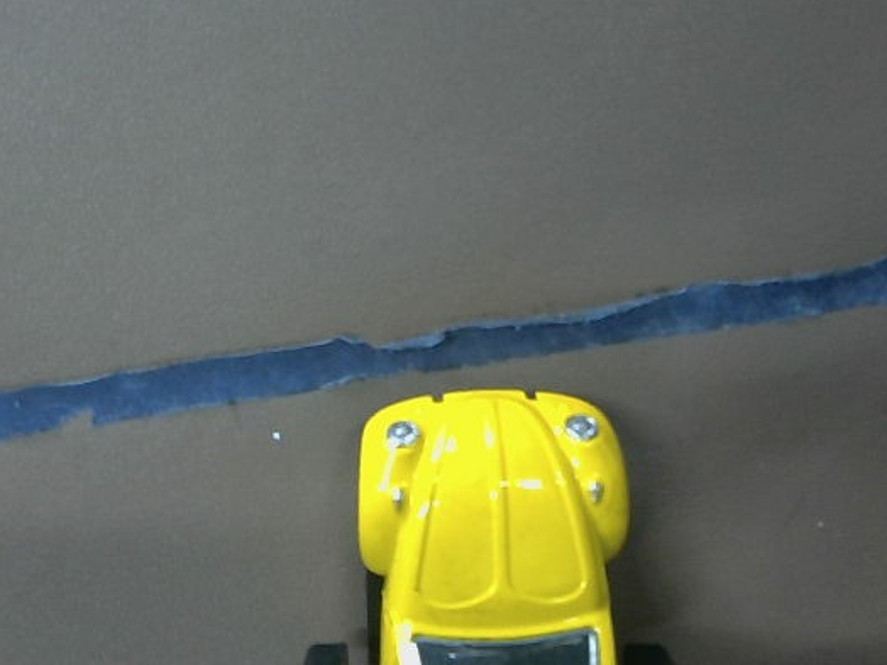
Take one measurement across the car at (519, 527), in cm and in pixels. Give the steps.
True size ~ 4.6 cm
Edges: (359, 527), (627, 527)
Apparent size = 627 - 359 = 268 px
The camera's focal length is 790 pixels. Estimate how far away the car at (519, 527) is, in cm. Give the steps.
Distance = focal length * true size / apparent size = 790 * 4.6 / 268 = 13.6 cm
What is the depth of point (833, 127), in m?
0.154
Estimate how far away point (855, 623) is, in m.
0.161
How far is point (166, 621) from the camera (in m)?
0.153
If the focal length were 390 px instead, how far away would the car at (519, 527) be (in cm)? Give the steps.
Distance = focal length * true size / apparent size = 390 * 4.6 / 268 = 6.7 cm
